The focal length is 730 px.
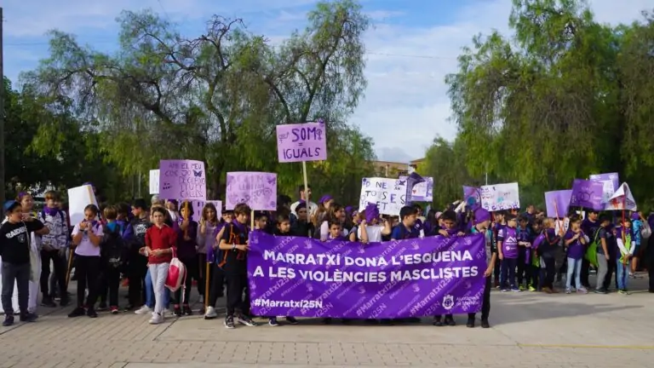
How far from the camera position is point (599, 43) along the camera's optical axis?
27.7 m

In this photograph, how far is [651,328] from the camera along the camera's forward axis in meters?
10.8

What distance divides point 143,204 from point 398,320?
15.2 ft

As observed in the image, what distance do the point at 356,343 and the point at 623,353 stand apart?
10.6 feet

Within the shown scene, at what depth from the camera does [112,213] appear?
11797 mm

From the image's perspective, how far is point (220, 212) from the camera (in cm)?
1589

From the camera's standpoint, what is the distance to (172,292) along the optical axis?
1191 cm

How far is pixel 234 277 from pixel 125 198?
46.3 m

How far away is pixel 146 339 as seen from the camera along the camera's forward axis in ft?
30.1

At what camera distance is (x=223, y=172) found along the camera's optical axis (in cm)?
2905

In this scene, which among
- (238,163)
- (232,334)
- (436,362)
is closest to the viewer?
(436,362)

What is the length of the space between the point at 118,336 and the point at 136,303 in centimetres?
271

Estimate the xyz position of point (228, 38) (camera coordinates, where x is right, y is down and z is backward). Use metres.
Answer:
(-3.85, -5.68, -28.59)

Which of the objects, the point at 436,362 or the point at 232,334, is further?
the point at 232,334

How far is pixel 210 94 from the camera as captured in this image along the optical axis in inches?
1094

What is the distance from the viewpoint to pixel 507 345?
362 inches

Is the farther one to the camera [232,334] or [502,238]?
[502,238]

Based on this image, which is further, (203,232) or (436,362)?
(203,232)

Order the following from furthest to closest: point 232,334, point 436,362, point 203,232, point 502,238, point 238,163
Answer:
point 238,163, point 502,238, point 203,232, point 232,334, point 436,362

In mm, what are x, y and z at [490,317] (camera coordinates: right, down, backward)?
(2597, 2111, -11570)

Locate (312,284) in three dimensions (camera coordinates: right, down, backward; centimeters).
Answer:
(-21, 142, -1035)

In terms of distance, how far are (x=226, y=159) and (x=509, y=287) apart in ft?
50.2

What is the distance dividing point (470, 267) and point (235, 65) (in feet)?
60.8
